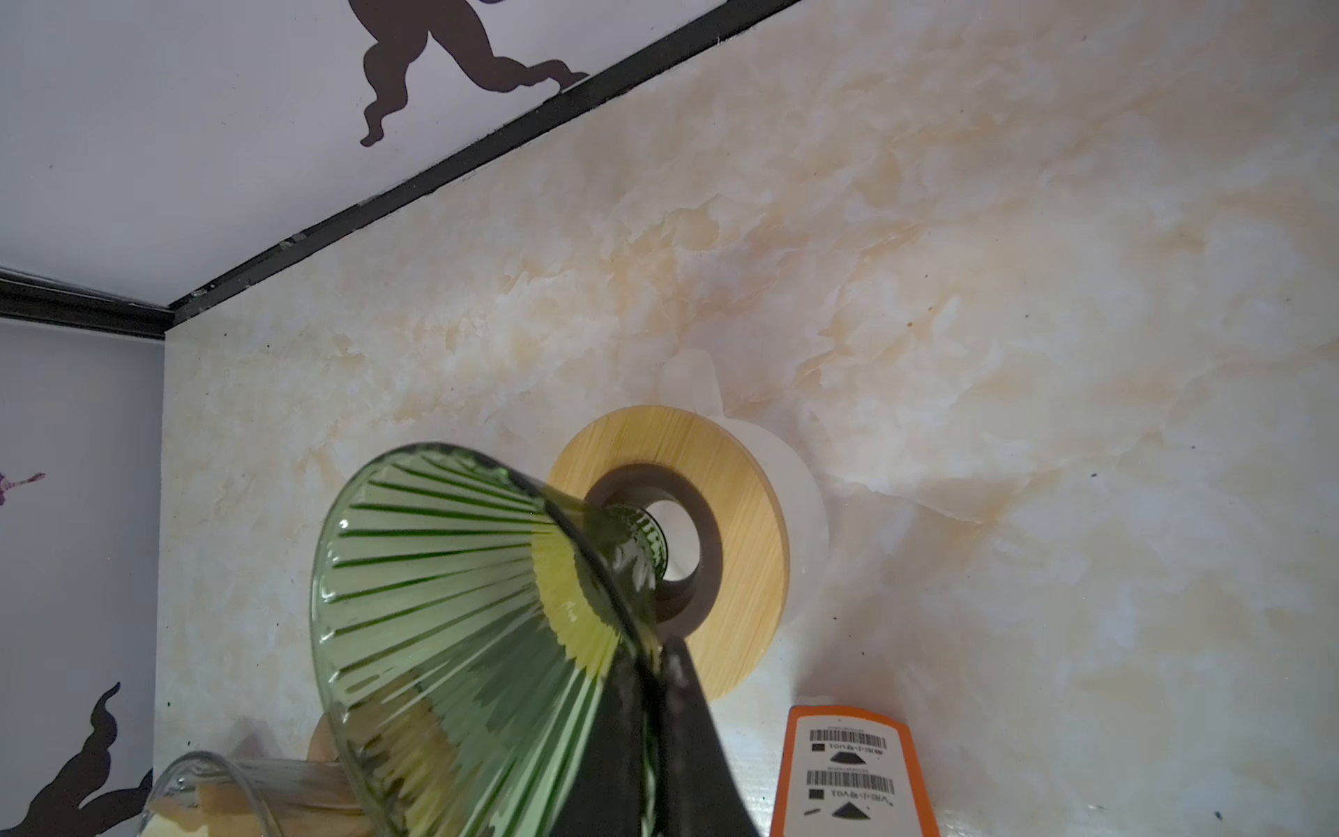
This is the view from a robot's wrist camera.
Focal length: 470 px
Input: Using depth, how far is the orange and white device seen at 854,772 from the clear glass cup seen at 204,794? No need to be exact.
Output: Estimated: 222 millimeters.
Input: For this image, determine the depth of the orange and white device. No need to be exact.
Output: Maybe 177 millimeters.
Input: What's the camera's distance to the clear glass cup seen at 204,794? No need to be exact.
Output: About 150 millimeters.
